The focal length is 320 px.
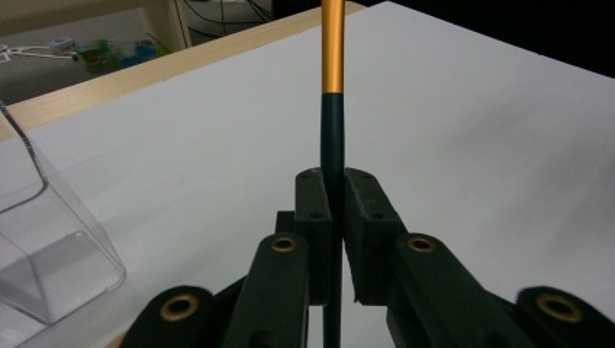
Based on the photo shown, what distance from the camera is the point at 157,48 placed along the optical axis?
1775 mm

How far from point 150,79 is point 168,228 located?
25.4cm

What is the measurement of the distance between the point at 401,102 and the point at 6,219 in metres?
0.332

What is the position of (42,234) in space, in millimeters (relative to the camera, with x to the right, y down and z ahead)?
(-124, 28, 146)

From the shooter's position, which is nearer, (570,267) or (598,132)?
(570,267)

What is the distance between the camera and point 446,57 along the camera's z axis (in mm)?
430

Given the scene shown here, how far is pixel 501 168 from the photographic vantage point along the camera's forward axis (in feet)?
0.925

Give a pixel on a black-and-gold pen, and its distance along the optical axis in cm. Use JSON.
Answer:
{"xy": [332, 109], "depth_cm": 9.2}

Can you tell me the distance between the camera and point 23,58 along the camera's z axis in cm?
171.9

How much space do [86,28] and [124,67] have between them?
23.04 inches

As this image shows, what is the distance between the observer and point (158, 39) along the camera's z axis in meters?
1.785

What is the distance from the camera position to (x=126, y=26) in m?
1.955

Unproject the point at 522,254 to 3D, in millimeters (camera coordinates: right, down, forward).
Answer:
(153, 57, 222)

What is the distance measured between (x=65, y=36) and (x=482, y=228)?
7.874 feet

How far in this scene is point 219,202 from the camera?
0.795ft

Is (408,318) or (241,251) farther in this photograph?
(241,251)

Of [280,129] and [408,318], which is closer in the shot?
[408,318]

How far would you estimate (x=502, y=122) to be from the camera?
1.087 feet
